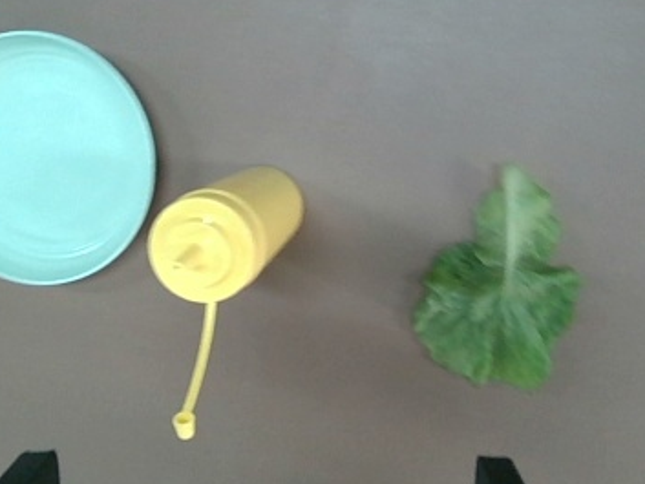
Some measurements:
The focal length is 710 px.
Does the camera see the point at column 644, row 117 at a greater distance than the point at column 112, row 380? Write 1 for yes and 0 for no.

0

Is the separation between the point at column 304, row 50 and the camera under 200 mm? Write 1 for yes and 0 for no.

0

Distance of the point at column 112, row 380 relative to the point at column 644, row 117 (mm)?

approx. 470 mm

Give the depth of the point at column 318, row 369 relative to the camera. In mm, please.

approx. 577 mm

